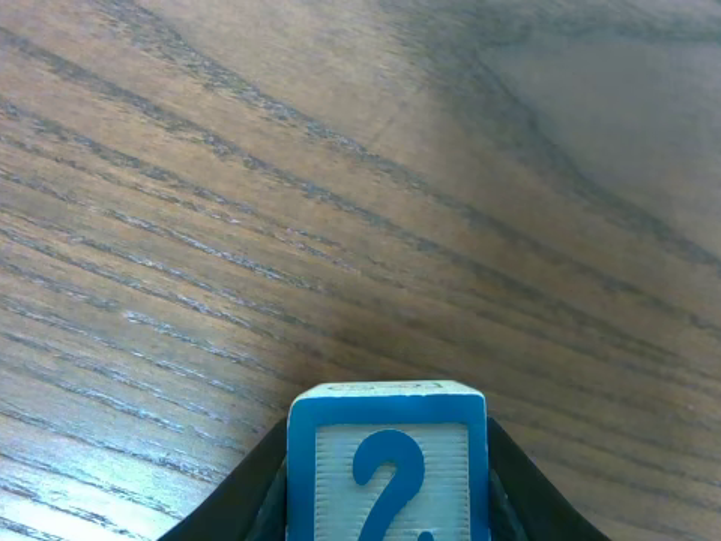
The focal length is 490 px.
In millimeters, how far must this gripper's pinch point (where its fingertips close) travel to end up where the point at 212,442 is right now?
34

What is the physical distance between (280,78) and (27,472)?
0.317ft

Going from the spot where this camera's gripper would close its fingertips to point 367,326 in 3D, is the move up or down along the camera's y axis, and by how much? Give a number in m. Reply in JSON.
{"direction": "up", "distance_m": 0.022}

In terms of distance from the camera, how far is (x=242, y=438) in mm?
100

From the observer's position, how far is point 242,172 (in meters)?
0.109

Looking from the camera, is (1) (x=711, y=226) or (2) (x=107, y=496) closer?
(2) (x=107, y=496)

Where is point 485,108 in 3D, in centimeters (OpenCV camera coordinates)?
(3.0, -3.9, 11.7)

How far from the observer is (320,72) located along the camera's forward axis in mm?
115

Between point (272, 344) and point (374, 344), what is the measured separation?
0.85 inches

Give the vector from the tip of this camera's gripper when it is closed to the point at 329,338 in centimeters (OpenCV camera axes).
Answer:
(-1.0, -1.9, 1.0)

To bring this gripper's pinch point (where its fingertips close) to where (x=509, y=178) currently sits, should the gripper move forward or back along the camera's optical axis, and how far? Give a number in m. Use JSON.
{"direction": "forward", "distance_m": 0.019}

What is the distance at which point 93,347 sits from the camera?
0.101 m

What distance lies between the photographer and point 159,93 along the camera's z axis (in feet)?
0.363

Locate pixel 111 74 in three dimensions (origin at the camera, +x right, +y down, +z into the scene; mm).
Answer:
(-55, -44, 110)

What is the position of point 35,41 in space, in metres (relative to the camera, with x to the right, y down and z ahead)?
(-0.072, -0.051, 0.110)

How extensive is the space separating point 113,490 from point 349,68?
10.3 centimetres

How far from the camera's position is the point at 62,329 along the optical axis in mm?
101

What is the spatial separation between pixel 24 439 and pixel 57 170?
5.5 cm

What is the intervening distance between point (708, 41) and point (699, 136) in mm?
28

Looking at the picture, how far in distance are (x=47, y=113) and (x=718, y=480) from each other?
0.171 metres

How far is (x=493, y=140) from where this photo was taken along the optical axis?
11.6cm

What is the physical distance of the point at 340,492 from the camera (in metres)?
0.071

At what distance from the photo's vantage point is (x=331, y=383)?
9.5 cm
